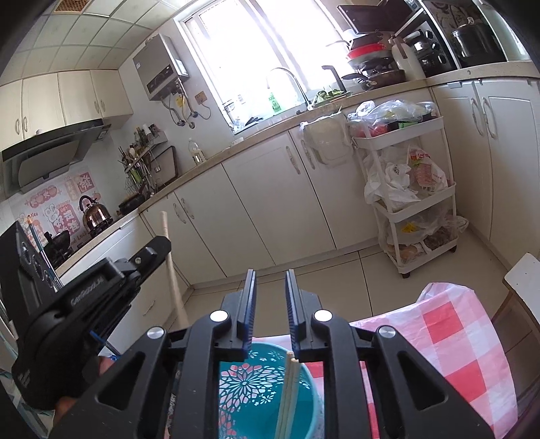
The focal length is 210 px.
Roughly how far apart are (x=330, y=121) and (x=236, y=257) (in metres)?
0.94

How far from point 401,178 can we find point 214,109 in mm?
1462

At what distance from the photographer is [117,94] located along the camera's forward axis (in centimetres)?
128.2

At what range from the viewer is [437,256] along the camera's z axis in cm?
71.5

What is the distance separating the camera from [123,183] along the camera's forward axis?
167.0 cm

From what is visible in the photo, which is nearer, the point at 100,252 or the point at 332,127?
the point at 332,127

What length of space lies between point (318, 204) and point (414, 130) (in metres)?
0.60

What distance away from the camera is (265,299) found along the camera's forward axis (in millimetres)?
1116

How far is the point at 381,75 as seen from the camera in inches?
27.50

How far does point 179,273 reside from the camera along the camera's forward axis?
4.686 ft

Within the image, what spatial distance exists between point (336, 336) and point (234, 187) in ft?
3.46

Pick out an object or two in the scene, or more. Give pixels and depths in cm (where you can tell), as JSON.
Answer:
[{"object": "white trolley", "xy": [412, 203], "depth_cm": 66.1}, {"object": "red-and-white checked cloth", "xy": [456, 338]}]

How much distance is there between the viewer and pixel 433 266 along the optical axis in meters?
0.72

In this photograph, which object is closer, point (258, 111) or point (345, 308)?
point (345, 308)

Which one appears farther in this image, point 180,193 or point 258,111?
point 258,111

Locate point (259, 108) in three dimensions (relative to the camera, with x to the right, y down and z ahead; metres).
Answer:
(-0.100, -0.944, 1.482)

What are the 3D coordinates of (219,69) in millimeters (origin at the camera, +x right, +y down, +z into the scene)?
(-444, -1344, 1376)

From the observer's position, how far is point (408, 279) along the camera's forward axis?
2.471 ft
